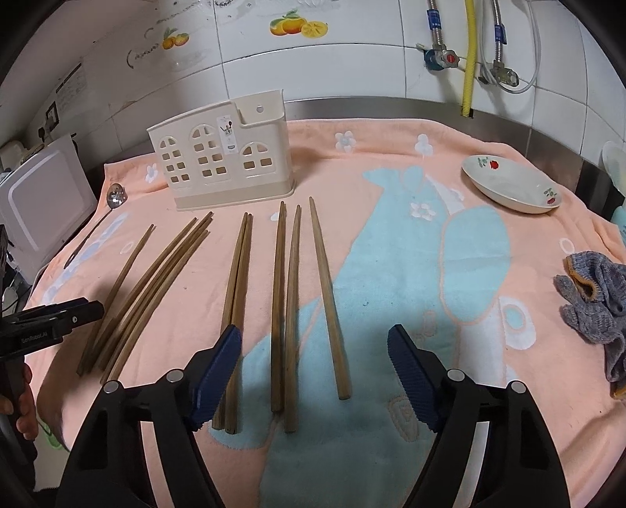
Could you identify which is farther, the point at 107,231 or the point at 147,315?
the point at 107,231

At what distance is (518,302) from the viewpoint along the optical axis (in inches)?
5.95

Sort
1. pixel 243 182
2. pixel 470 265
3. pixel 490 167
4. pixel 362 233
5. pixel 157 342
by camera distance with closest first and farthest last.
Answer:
pixel 157 342, pixel 470 265, pixel 362 233, pixel 243 182, pixel 490 167

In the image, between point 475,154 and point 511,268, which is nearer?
point 511,268

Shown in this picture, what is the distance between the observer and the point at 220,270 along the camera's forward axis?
0.724 ft

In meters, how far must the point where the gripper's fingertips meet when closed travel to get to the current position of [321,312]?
0.048

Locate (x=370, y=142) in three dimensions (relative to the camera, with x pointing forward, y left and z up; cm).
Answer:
(37.9, -10.3, 21.9)

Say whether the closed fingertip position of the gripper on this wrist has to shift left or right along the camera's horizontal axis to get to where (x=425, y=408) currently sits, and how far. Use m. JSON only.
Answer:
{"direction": "right", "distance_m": 0.037}

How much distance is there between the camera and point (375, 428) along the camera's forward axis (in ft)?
0.364

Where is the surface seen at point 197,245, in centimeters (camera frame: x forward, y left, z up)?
(25.4, 13.2, 2.3)

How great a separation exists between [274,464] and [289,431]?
0.023 meters

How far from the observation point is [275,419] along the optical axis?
121mm

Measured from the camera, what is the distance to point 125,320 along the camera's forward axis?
0.181 m

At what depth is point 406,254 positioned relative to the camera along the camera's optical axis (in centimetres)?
21.0

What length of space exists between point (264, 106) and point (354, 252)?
234 mm

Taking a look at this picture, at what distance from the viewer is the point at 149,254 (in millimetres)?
258

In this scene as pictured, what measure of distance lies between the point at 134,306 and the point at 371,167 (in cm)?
38.4

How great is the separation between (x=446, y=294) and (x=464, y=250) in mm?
68

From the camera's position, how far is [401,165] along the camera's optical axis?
0.367 meters

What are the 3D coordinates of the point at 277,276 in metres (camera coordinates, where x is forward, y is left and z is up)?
(0.203, 0.029, -0.009)

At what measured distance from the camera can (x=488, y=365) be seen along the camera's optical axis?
122 mm

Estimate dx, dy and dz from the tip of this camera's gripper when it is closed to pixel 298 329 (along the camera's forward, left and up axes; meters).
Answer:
(0.038, 0.011, -0.008)

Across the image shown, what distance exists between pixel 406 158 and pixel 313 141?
0.169 m

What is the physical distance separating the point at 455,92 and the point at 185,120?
0.461 m

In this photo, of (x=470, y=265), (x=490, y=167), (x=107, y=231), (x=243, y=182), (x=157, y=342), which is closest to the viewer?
(x=157, y=342)

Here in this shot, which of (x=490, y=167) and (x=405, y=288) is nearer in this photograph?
(x=405, y=288)

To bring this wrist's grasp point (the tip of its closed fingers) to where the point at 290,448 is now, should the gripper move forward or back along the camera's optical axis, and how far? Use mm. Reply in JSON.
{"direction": "back", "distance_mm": 22}
